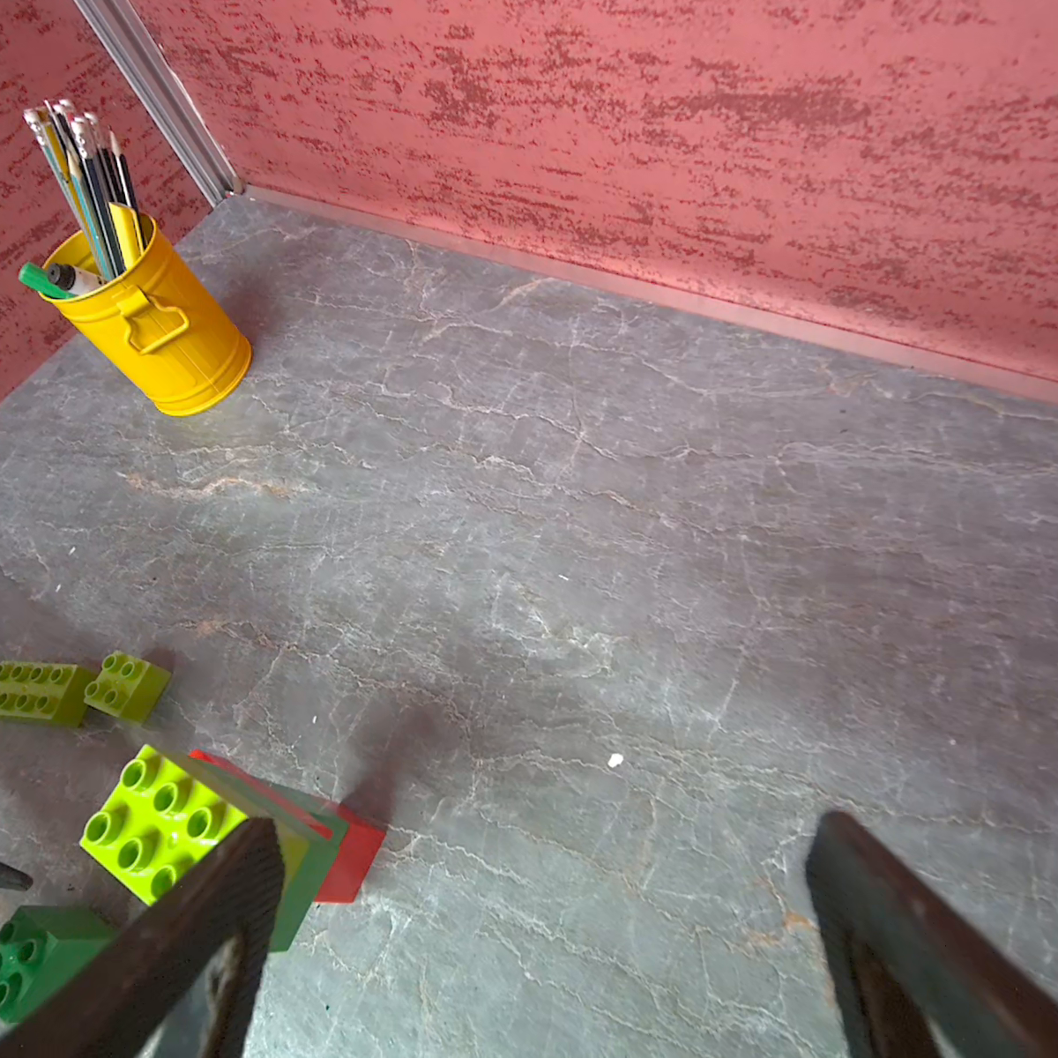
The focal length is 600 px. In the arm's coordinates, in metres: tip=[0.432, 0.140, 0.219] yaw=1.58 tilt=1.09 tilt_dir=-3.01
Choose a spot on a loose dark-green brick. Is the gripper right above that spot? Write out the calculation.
Loose dark-green brick: pixel (35, 953)
Spot straight below the gripper: (646, 927)
Offset right in the picture ≈ -0.270 m
Offset up in the picture ≈ -0.011 m
Picture right, in the arm's axes = (cos(yaw), sin(yaw)) = (cos(1.58), sin(1.58)) = (-0.009, 1.000)
Picture up, in the arm's axes = (-sin(yaw), cos(yaw)) = (-1.000, -0.009)
Move = offset right × picture right + offset up × picture up = -0.270 × (-0.009, 1.000) + (-0.011) × (-1.000, -0.009) = (0.013, -0.270) m
Target = tip + move = (0.432, 0.140) + (0.013, -0.270) = (0.445, -0.130) m
Length of the move = √(0.013² + (-0.270)²) = 0.270 m
Lined up (within 0.02 m)? 0.270 ≥ 0.02, so no
